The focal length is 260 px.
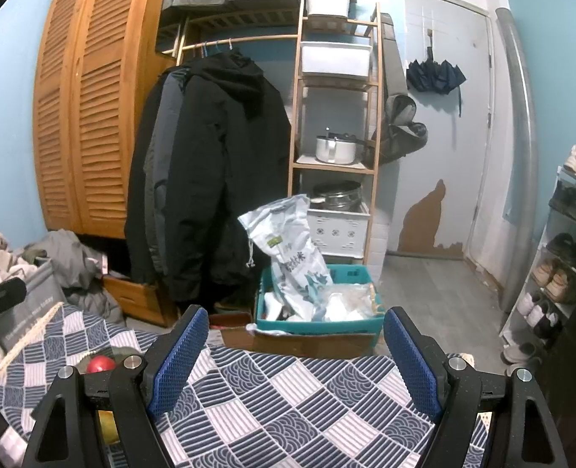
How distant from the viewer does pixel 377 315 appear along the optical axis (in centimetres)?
63.9

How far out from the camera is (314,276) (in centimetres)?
76.7

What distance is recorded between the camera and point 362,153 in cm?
94.4

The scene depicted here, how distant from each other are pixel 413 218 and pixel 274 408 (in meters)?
1.575

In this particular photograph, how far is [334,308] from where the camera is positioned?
0.687 m

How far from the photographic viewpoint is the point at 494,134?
1.256m

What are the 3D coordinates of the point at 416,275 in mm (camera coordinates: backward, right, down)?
(-1505, 817, 263)

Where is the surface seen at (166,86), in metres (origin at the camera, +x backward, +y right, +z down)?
(-0.645, -0.375, -0.455)

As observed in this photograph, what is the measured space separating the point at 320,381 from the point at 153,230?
0.619m

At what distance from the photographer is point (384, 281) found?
1451mm

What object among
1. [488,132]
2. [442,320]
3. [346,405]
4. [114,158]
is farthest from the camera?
[488,132]

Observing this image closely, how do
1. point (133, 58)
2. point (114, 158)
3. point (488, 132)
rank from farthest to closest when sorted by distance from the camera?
point (488, 132)
point (114, 158)
point (133, 58)

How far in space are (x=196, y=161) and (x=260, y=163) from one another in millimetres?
212

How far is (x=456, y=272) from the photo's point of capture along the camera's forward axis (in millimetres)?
1520

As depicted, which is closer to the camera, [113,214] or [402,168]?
[113,214]

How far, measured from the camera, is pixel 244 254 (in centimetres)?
76.0

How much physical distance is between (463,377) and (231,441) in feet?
1.381

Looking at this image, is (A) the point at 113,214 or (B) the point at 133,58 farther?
(A) the point at 113,214

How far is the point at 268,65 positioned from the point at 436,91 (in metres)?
1.021

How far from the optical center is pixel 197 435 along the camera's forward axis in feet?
1.020

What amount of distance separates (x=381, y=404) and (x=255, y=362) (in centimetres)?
26.3

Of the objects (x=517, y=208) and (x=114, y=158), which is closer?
(x=114, y=158)

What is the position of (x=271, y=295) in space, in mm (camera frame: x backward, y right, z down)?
(-773, -52, 185)
